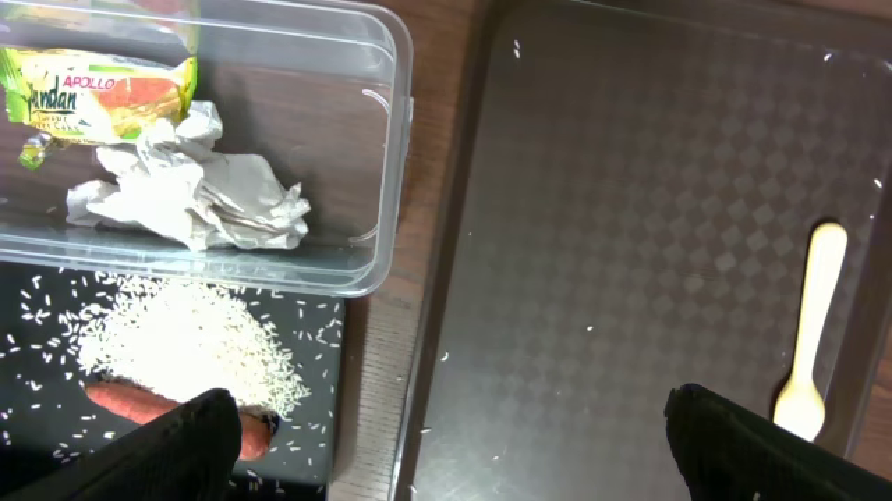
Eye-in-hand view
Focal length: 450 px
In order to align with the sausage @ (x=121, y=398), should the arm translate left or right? Left
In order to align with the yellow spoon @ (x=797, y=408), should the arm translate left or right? Right
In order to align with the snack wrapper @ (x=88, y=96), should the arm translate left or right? Left
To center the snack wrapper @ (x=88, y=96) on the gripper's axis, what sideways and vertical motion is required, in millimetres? Left by 223 mm, up by 36 mm
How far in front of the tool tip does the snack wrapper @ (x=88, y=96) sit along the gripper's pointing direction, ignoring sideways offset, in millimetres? Roughly 219 mm
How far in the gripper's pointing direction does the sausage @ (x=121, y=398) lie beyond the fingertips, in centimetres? Roughly 16.2 cm
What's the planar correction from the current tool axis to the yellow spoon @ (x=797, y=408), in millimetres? Right by 239 mm, down by 160 mm
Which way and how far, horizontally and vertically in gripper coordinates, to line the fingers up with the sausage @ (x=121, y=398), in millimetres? Left by 226 mm, down by 156 mm
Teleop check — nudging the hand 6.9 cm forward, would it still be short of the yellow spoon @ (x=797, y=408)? Yep
